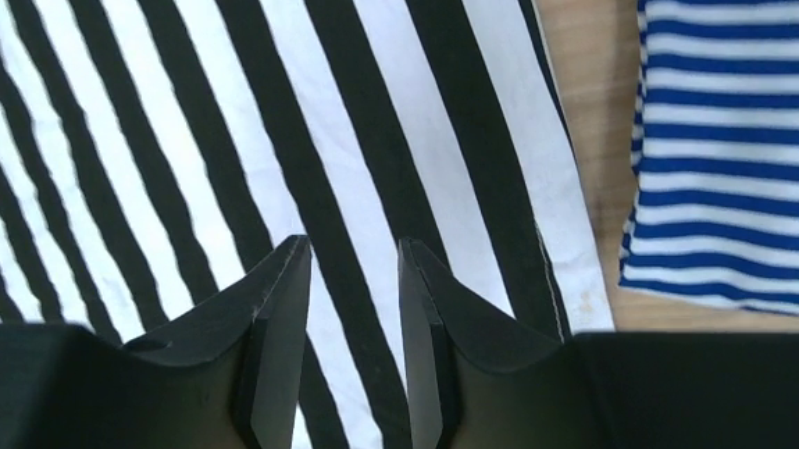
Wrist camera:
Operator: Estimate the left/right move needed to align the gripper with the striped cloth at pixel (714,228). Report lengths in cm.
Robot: Should be 10.7 cm to the right.
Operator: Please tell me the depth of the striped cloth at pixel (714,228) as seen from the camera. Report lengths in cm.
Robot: That's 15.8 cm.
